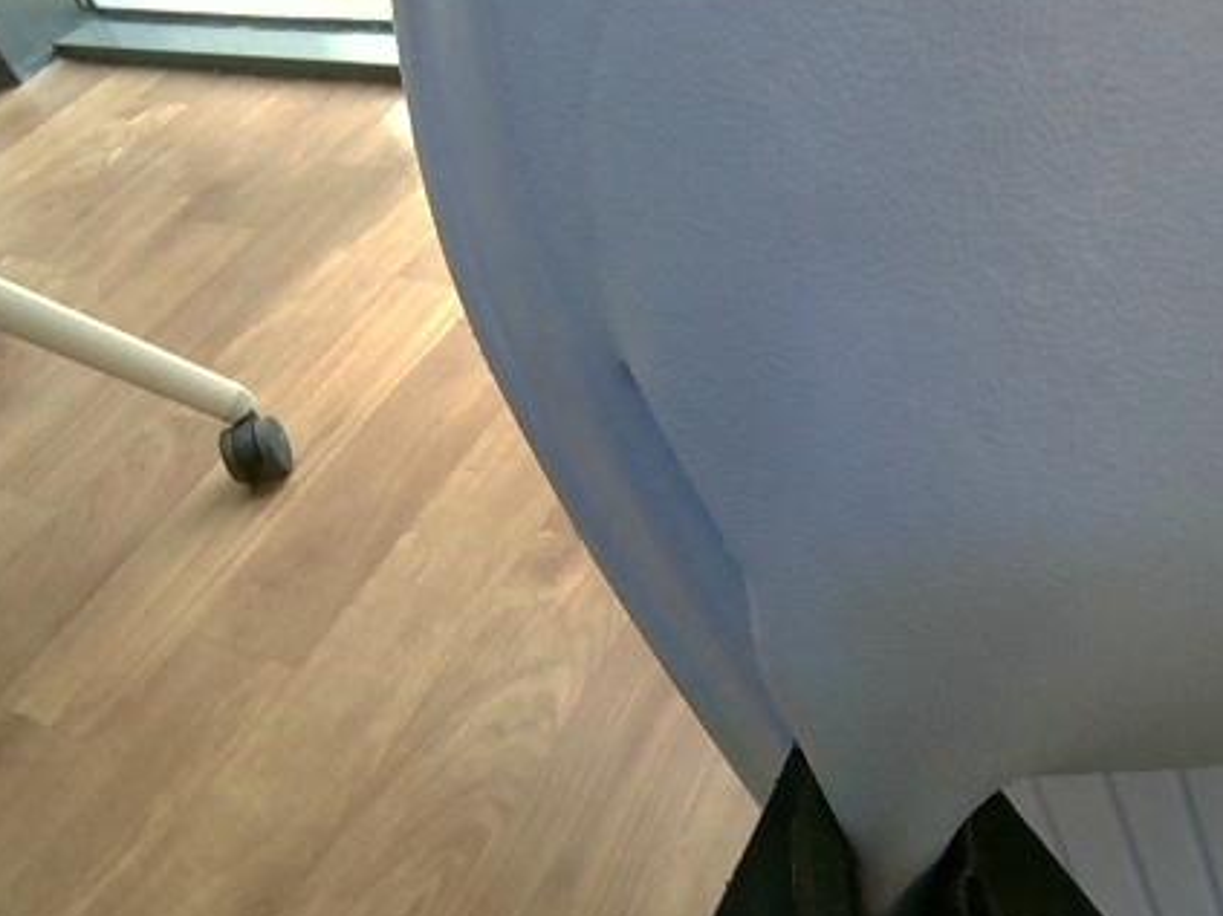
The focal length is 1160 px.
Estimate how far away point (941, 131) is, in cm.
7.6
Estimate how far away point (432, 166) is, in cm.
10.3
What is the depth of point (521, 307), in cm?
10.0
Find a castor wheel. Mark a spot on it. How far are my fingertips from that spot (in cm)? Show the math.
Where the fingertips would meet: pixel (870, 776), depth: about 10.2 cm
Castor wheel: pixel (258, 452), depth: about 92.4 cm
Forward = object depth - fingertip depth = 92.4 - 10.2 = 82.2 cm
Right of the fingertips: about -41.9 cm
Down from the fingertips: about -8.6 cm
Straight-line distance = sqrt(forward^2 + right^2 + down^2) = sqrt(82.2^2 + (-41.9)^2 + (-8.6)^2) = 92.7 cm
